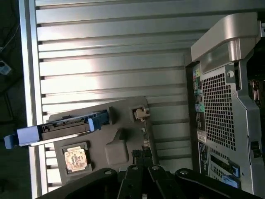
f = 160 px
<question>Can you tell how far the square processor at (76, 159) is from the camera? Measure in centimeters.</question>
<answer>33.9</answer>
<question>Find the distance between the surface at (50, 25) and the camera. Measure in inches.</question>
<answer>14.5</answer>
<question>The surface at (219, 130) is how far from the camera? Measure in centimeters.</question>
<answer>25.9</answer>
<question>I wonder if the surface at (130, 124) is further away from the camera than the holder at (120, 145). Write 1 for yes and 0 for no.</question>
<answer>1</answer>
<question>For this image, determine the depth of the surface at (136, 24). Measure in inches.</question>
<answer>14.3</answer>
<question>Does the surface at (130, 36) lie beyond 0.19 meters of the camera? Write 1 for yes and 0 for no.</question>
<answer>1</answer>
